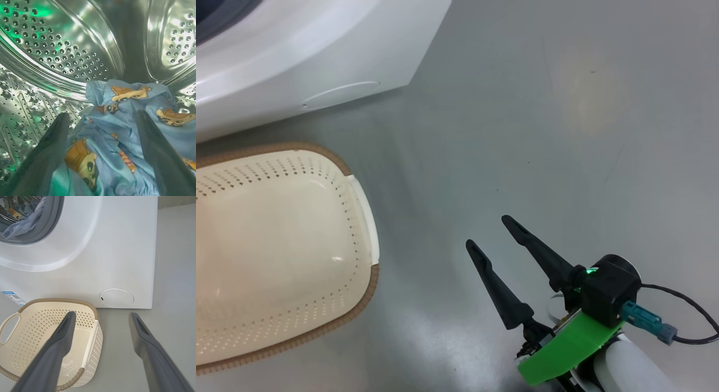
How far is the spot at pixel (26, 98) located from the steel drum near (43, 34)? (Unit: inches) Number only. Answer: 4.9
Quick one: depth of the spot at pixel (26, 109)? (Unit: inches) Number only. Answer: 12.2
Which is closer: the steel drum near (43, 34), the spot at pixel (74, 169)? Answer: spot at pixel (74, 169)
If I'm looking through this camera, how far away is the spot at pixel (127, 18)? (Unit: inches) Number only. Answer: 11.1
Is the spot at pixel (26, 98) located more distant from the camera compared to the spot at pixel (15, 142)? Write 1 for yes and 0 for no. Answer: 1
